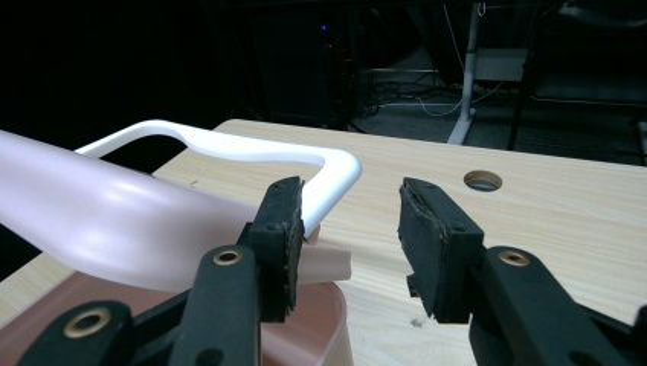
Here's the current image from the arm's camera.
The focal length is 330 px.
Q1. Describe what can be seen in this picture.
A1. Two dark gripper fingers reach over a light wooden table next to a pale pink container with a white handle, with cables and a table leg in the dim background.

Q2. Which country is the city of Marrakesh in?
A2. Marrakesh is in Morocco.

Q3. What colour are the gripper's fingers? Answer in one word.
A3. Black

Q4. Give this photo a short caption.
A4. Gripper beside a pink container

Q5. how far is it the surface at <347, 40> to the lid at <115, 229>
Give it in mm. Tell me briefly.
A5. Around 1734 millimeters, point to point.

